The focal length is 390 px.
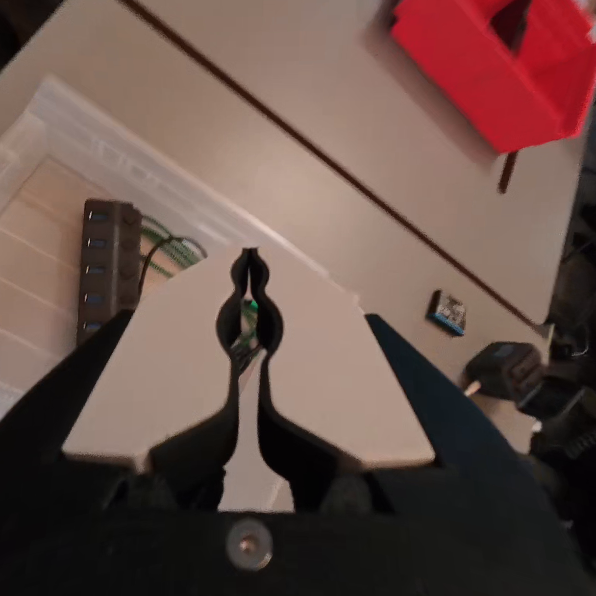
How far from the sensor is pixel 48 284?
0.304m

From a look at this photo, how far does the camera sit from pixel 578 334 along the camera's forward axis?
195.2 cm

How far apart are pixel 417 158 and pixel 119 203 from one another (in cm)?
41.1

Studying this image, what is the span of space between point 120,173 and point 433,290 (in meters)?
0.407

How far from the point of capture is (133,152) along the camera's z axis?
0.260 metres

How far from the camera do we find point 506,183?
2.141 feet

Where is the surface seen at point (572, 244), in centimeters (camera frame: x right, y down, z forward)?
(126.3, -27.1, 202.0)

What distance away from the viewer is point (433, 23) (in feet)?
1.660

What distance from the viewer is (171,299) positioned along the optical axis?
9.8cm

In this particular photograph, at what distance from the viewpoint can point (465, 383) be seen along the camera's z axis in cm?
55.6

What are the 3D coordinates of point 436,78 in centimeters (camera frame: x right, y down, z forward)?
(19.3, -32.0, 57.4)

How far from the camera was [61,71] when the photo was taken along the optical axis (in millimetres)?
316

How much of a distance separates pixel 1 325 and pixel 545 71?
86.0cm

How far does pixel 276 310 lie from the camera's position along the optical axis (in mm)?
98

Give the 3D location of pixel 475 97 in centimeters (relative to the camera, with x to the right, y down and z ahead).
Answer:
(24.6, -29.0, 57.7)
